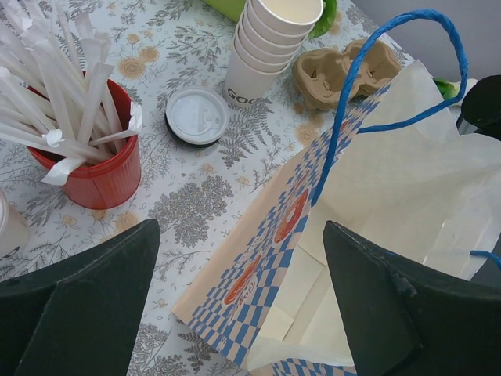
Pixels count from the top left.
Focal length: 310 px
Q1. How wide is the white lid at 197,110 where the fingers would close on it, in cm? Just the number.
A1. 9.1

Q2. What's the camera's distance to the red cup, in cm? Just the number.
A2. 32.9

